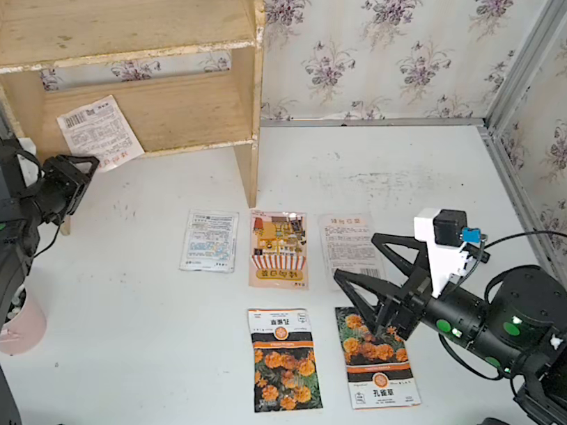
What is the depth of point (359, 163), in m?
1.154
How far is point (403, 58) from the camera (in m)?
1.153
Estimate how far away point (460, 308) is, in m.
0.546
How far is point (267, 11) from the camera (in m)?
1.060
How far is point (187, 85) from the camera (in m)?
0.999
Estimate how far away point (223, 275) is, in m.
0.976
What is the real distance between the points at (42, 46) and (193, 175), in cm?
48.2
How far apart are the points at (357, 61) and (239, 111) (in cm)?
36.1
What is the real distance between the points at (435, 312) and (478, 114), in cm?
86.1
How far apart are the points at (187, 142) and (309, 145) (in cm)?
40.7
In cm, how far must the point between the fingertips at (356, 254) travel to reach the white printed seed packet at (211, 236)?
44.0
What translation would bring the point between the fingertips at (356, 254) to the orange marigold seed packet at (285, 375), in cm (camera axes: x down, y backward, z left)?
23.7, -21.6, 6.6
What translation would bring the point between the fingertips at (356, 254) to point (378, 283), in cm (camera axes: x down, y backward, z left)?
1.8, 7.7, -0.6
